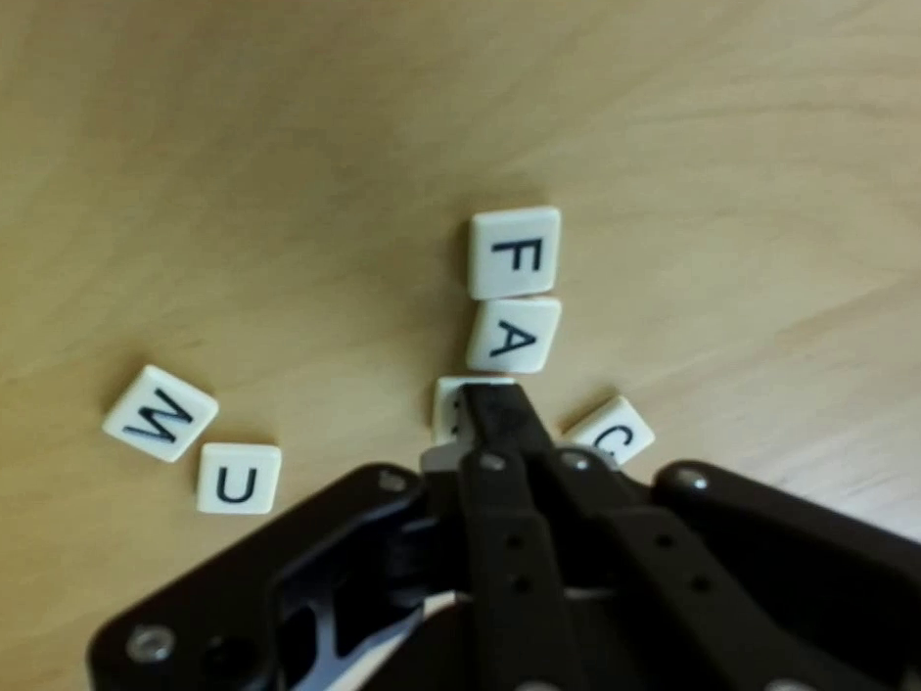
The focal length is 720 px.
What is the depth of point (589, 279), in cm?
16.3
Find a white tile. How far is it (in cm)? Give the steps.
Location: (163, 410)
Opposite edges: (123, 395), (199, 436)
Apparent size = sqrt((199 - 123)**2 + (436 - 395)**2) = 86 px
Actual size ~ 1.9 cm
Depth = focal length * actual size / apparent size = 720 * 1.9 / 86 = 15.9 cm
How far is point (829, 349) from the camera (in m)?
0.189
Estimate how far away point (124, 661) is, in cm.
8.2
